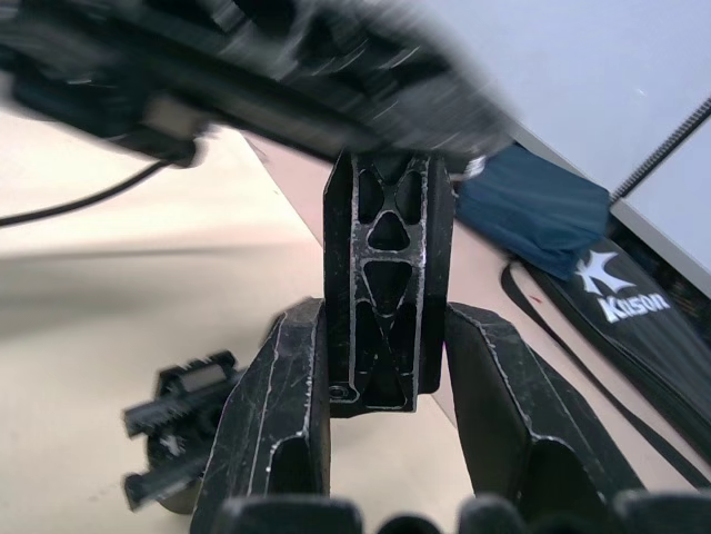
Give me the depth of the point at 293,366. No need to be exact. Answer in a sentence.
Answer:
In camera coordinates, the point at 293,366 has a depth of 69 mm.
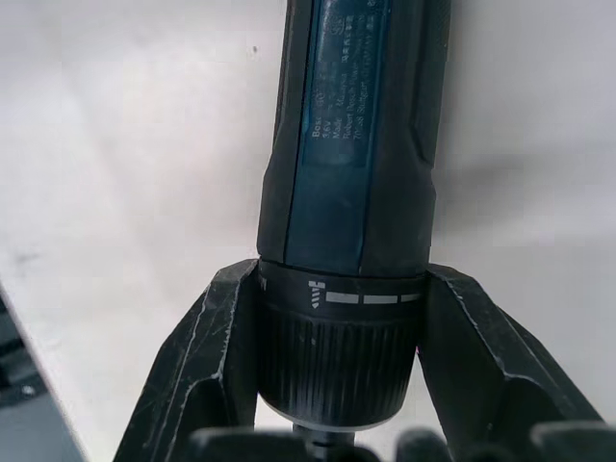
Give me the depth of the point at 423,211. No need to be exact. Answer in a sentence.
Answer:
In camera coordinates, the point at 423,211 has a depth of 77 mm.
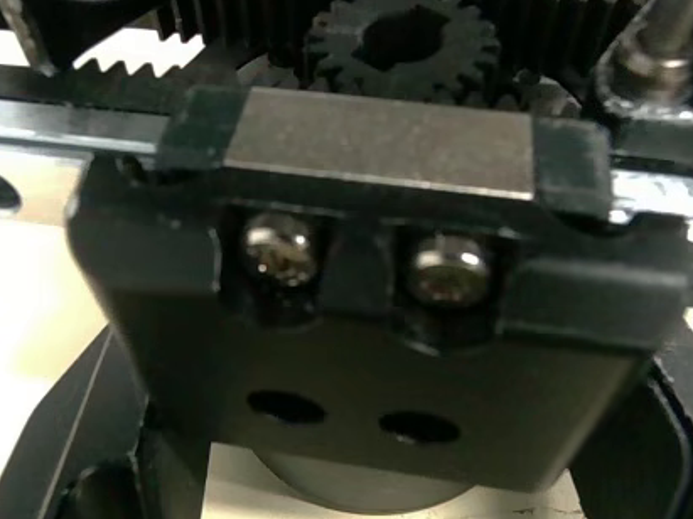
Give me the depth of the point at 299,21. No need to be exact. Answer in a sentence.
Answer:
In camera coordinates, the point at 299,21 has a depth of 67 mm.
